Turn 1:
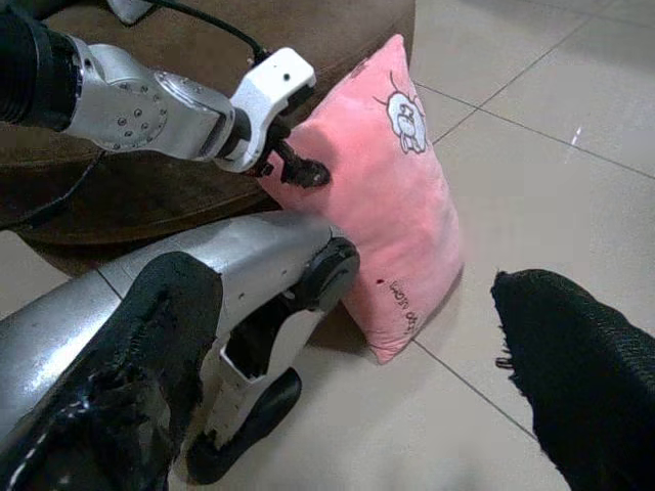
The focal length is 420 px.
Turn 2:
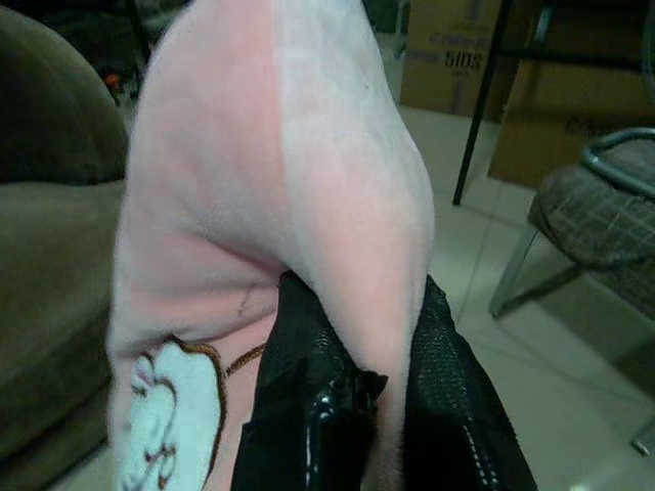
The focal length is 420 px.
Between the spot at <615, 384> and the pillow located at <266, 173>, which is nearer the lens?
The pillow located at <266, 173>

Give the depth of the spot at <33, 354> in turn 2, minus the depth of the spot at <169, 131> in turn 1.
25.7 centimeters

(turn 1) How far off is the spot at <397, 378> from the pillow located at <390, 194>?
About 30.2 centimeters

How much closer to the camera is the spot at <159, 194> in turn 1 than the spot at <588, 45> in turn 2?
44.3 centimeters

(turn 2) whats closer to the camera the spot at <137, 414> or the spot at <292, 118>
The spot at <292, 118>

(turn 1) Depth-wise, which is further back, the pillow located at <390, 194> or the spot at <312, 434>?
The spot at <312, 434>

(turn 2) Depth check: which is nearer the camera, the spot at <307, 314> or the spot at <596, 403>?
The spot at <307, 314>

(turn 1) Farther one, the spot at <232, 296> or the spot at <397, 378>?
The spot at <397, 378>

